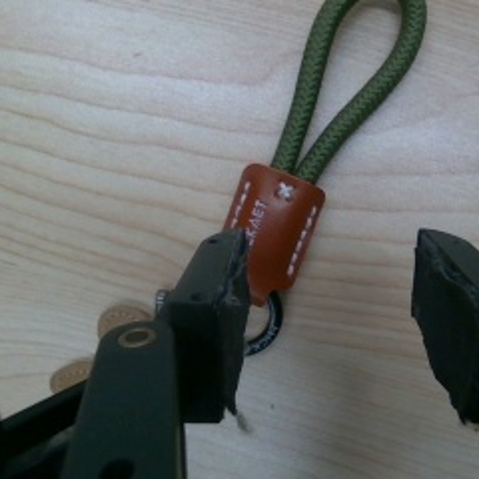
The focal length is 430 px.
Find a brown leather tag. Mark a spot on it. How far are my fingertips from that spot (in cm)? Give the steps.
Where the fingertips would meet: at (330, 272), depth: about 11.2 cm
Brown leather tag: at (278, 226), depth: about 12.3 cm
Forward = object depth - fingertip depth = 12.3 - 11.2 = 1.1 cm
Right of the fingertips: about -1.4 cm
Down from the fingertips: about -1.2 cm
Straight-line distance = sqrt(forward^2 + right^2 + down^2) = sqrt(1.1^2 + (-1.4)^2 + (-1.2)^2) = 2.1 cm
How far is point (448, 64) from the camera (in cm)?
13.0
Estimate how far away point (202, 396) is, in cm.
7.6
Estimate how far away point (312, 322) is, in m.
0.136
